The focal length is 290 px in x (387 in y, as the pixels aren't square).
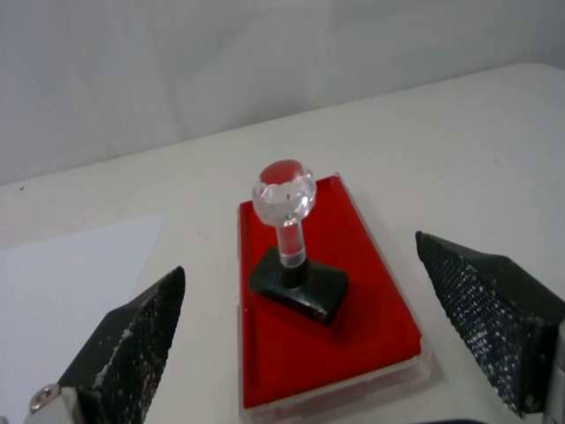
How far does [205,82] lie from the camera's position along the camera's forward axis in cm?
39.9

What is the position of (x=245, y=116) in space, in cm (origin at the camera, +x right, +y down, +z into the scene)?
(-5.5, -10.8, 42.3)

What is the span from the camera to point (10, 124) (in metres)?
0.410

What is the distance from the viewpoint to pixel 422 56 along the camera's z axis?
40.6 cm

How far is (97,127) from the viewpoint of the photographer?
0.418m

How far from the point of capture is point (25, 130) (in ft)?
1.359

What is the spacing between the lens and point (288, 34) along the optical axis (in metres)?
0.375

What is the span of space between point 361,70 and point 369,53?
0.019m

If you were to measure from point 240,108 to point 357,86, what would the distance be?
0.172m

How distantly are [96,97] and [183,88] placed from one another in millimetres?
125

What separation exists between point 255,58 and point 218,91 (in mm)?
64

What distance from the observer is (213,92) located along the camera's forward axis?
405mm

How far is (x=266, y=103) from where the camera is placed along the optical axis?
41.6 centimetres

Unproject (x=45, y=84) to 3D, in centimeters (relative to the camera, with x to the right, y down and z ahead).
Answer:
(-32.7, -13.4, 38.9)

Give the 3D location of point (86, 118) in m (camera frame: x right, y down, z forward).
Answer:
(-0.286, -0.105, 0.411)

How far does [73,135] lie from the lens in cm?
42.1

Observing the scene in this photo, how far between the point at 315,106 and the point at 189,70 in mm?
181

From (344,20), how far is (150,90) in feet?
0.901
